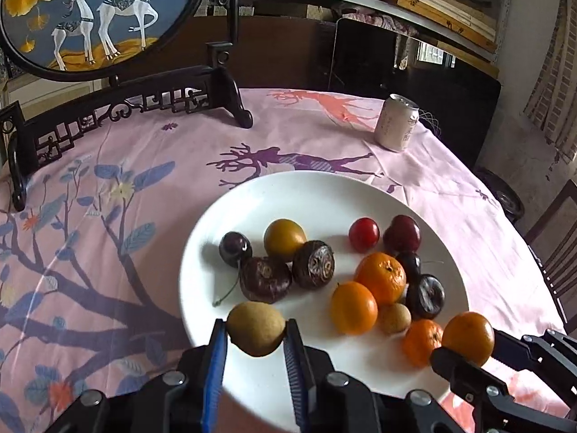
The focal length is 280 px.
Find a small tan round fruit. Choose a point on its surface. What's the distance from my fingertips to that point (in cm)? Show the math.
Where the fingertips would meet: pixel (253, 328), depth ≈ 13.1 cm
Small tan round fruit: pixel (255, 324), depth ≈ 11.1 cm
Ahead = object depth − fingertip depth = 11.1 − 13.1 = -2.0 cm
Right of the fingertips ≈ 0.1 cm
Down from the fingertips ≈ -0.7 cm
Total distance = √(ahead² + right² + down²) = √((-2.0)² + 0.1² + (-0.7)²) = 2.1 cm
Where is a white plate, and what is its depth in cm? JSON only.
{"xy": [325, 202], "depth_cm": 28.3}
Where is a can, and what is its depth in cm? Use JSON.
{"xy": [397, 121], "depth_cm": 36.4}
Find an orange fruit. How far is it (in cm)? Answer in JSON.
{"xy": [467, 332], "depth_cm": 11.6}
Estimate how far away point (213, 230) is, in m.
0.234
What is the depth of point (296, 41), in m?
0.812
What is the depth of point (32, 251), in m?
0.242
